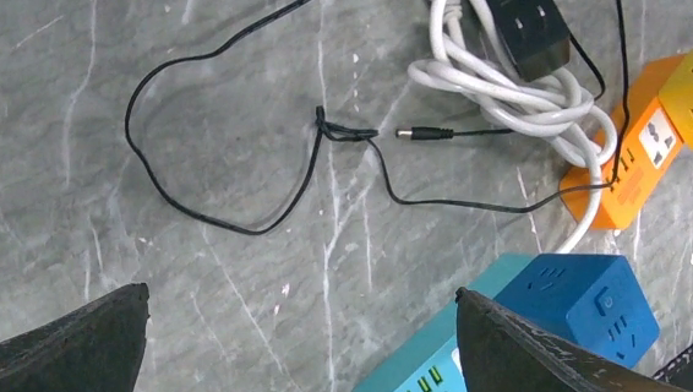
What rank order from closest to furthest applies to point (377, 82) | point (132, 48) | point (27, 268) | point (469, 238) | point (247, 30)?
point (27, 268) → point (132, 48) → point (247, 30) → point (377, 82) → point (469, 238)

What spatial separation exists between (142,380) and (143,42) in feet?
0.572

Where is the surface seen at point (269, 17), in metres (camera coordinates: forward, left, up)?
(0.303, 0.043, 0.100)

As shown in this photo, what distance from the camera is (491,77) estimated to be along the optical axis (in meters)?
0.313

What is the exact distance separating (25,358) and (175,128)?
0.202 m

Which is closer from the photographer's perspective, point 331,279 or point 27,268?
point 27,268

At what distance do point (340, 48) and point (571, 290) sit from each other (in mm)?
192

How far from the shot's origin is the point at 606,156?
0.374 metres

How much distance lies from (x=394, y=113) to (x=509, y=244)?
0.129 meters

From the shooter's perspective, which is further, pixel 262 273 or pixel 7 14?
pixel 262 273

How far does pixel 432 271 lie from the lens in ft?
1.147

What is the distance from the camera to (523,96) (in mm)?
309

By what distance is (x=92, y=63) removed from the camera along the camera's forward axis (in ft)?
0.851

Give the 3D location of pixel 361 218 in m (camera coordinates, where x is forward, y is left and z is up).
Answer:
(0.327, -0.009, -0.014)

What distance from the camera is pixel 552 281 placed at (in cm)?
31.1

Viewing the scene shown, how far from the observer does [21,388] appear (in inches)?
3.25

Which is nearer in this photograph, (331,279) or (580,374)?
(580,374)

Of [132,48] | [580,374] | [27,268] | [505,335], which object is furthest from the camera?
[132,48]

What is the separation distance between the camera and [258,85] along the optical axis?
299mm

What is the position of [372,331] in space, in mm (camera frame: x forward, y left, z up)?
(328, -16, -85)

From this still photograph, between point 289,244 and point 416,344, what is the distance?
10.5 centimetres

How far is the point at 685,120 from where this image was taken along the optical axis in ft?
1.340

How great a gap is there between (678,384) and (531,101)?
331mm
